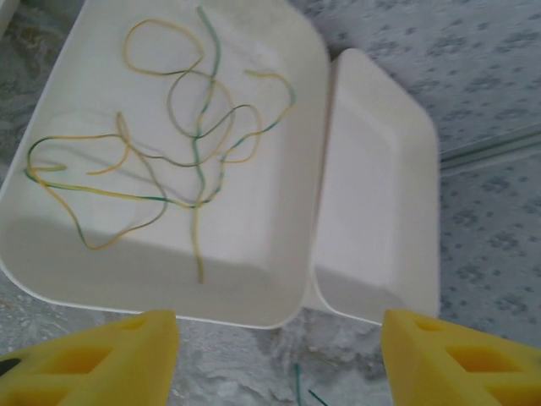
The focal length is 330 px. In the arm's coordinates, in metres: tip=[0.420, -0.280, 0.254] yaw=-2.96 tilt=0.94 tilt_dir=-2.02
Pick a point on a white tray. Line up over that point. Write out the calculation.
White tray: pixel (258, 224)
Going straight down, the gripper lands at: (116, 305)
Gap right in the image ≈ 0.160 m
Gap up in the image ≈ 0.086 m
Image right, in the arm's axes = (cos(yaw), sin(yaw)) = (cos(-2.96), sin(-2.96)) = (-0.984, -0.181)
Image up, in the arm's axes = (-sin(yaw), cos(yaw)) = (0.181, -0.984)
Move = gap right × image right + gap up × image up = 0.160 × (-0.984, -0.181) + 0.086 × (0.181, -0.984) = (-0.142, -0.114) m
New position = tip + move = (0.420, -0.280) + (-0.142, -0.114) = (0.278, -0.394) m
Distance to move = √((-0.142)² + (-0.114)²) = 0.182 m
Lined up before moving (within 0.02 m)? 0.182 ≥ 0.02, so no
